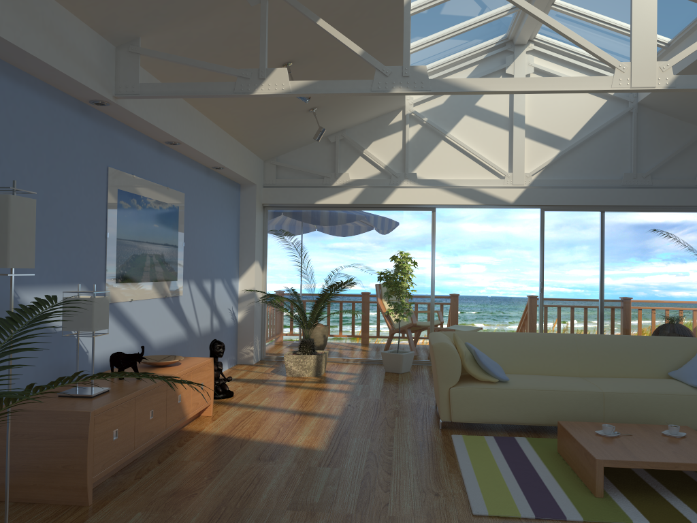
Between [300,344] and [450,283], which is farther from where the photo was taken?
[450,283]

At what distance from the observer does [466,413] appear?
4382 mm

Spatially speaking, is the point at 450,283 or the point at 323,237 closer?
the point at 323,237

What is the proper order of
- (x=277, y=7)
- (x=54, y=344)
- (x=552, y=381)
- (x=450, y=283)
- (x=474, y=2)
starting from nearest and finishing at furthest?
(x=54, y=344)
(x=277, y=7)
(x=552, y=381)
(x=474, y=2)
(x=450, y=283)

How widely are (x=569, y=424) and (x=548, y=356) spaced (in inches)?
47.5

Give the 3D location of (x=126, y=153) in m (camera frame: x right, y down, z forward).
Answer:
(-1.62, -0.79, 4.42)

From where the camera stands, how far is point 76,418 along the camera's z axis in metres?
2.93

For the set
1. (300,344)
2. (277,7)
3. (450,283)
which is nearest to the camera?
(277,7)

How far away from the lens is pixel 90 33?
351cm

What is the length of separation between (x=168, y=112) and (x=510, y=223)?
1054 centimetres

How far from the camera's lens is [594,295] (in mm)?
7343

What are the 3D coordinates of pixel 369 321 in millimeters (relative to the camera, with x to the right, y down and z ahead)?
(272, 764, 7656)

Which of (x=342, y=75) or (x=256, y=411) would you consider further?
(x=342, y=75)

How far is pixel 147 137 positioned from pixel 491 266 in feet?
34.3

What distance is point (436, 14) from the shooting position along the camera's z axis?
597 centimetres

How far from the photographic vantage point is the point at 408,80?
3631 mm

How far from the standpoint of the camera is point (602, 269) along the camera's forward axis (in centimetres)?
734

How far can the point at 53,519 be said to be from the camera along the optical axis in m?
2.76

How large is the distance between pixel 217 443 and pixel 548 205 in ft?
16.7

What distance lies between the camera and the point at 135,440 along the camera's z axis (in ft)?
11.2

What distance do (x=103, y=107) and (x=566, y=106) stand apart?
562cm

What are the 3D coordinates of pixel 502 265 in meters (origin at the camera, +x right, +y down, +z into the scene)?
(3.55, 0.09, 13.89)

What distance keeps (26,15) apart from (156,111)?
1.52m
